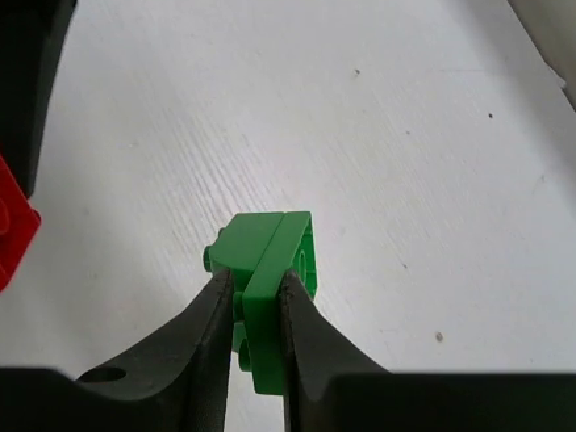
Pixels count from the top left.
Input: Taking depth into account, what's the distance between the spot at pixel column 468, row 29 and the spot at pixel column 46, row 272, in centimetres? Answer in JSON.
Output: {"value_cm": 37.7}
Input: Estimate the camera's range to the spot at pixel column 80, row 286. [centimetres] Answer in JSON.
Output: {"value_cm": 31.7}
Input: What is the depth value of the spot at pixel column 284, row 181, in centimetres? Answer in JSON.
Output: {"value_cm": 36.6}
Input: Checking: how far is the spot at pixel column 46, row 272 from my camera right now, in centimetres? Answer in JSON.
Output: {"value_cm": 31.4}
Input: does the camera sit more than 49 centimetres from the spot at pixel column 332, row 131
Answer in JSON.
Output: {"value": false}
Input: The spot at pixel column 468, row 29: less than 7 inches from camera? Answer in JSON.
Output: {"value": false}
